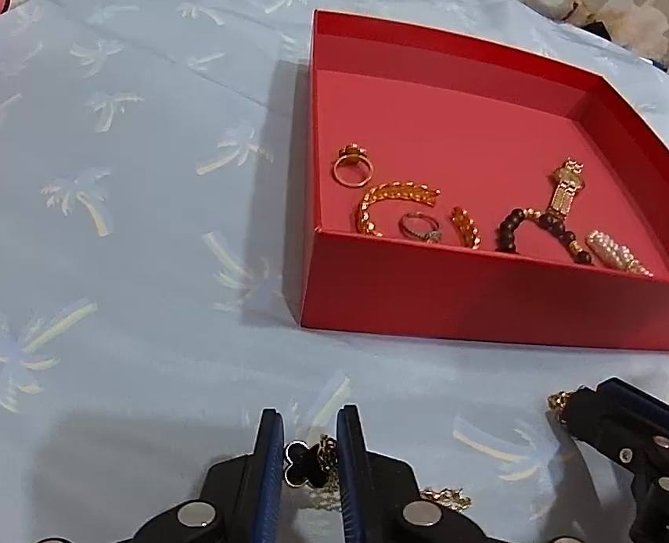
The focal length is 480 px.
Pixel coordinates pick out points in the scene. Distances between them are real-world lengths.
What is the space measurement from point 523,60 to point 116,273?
325mm

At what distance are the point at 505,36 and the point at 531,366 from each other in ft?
1.240

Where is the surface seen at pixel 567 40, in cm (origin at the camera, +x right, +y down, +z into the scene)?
(26.4, -26.2, 45.2)

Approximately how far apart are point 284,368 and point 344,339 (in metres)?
0.026

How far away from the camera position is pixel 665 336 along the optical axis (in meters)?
0.192

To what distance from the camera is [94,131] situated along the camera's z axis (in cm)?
25.1

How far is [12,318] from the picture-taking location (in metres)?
0.157

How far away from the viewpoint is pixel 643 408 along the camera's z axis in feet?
0.487

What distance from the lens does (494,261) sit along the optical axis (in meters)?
0.153

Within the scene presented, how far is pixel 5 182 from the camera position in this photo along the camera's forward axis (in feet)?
0.689

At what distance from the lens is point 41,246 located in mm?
185

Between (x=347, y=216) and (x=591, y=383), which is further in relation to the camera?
(x=347, y=216)

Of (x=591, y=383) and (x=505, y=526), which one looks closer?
(x=505, y=526)

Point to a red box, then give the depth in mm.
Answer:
(504,312), 173 mm

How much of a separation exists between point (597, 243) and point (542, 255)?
0.138 ft

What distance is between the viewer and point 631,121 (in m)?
0.299

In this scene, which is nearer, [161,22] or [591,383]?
[591,383]

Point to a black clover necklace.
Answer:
(304, 464)

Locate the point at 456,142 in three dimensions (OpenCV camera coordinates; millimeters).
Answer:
(79, -83, 295)
